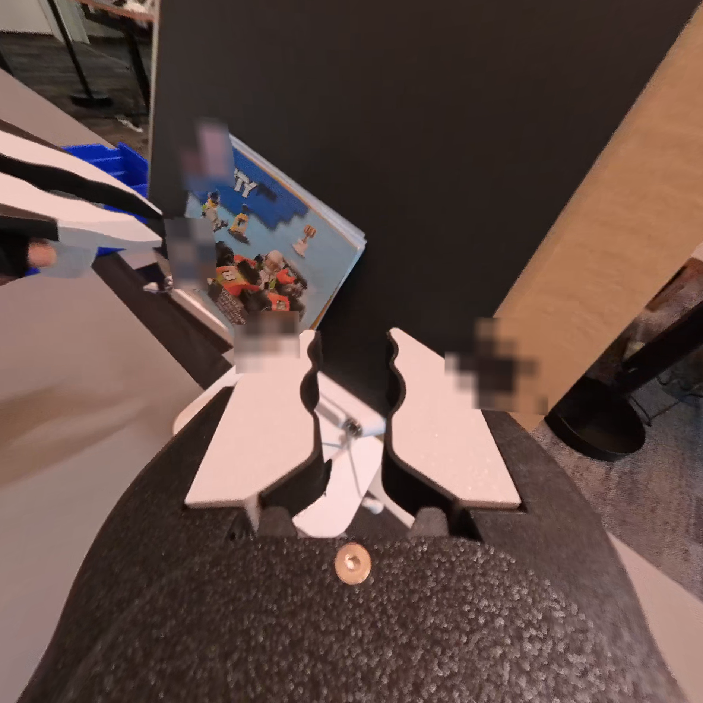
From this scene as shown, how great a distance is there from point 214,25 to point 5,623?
0.45 m

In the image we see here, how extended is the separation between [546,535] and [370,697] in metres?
0.04

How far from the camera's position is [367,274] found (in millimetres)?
170

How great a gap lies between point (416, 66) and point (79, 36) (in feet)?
25.88

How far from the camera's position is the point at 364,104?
150 millimetres

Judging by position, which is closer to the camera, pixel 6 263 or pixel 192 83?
pixel 6 263

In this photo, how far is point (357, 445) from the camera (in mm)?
351

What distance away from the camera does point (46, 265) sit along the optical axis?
0.19 meters

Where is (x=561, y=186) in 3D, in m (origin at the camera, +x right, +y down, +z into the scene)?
(0.084, -0.066, 0.120)

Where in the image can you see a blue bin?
(111, 165)

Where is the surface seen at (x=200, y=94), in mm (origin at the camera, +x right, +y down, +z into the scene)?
(-101, -172, 203)

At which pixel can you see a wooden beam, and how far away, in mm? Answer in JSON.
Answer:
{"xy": [614, 189], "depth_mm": 113}

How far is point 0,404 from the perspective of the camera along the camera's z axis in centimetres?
33.7

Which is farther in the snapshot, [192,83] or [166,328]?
[166,328]

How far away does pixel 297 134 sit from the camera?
6.77 inches

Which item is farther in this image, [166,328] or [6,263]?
[166,328]

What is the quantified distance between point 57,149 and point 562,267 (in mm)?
309

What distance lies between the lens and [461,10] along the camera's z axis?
0.12m

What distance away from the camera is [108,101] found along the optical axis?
3.12m
